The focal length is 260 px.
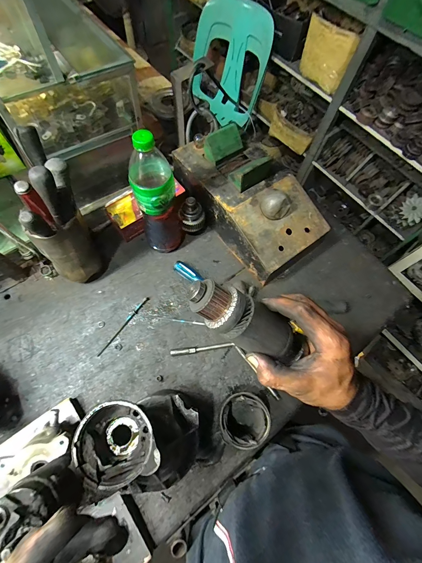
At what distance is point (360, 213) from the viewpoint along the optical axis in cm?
162.0

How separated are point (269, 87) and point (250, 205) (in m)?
1.465

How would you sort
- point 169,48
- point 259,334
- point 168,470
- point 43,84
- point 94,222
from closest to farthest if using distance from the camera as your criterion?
point 259,334
point 168,470
point 43,84
point 94,222
point 169,48

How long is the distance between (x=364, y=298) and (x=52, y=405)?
674 millimetres

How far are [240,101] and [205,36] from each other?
342 millimetres

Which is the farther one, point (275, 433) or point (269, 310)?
point (275, 433)

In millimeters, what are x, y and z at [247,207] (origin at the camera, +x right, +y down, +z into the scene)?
(76, -153, 542)

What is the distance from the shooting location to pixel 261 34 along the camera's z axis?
1.190m

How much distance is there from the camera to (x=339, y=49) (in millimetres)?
1045

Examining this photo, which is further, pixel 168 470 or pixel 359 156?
pixel 359 156

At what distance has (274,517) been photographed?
11.43 inches

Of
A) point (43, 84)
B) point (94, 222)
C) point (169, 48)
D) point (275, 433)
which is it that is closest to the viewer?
point (43, 84)

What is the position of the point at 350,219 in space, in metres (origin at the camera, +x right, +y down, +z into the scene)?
(0.820, -0.368, 1.547)

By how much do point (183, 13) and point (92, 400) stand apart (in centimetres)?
214.0

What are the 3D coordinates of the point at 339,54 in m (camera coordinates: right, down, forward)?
(0.518, -0.916, 1.062)

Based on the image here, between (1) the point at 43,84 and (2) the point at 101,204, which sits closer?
(1) the point at 43,84

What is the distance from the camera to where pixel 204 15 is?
4.187ft

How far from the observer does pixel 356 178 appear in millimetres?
1397

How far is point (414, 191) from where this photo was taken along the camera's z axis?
48.15 inches

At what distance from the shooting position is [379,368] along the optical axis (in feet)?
4.587

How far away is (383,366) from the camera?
1.402 metres

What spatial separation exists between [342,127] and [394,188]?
0.407m

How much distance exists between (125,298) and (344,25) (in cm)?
147.3
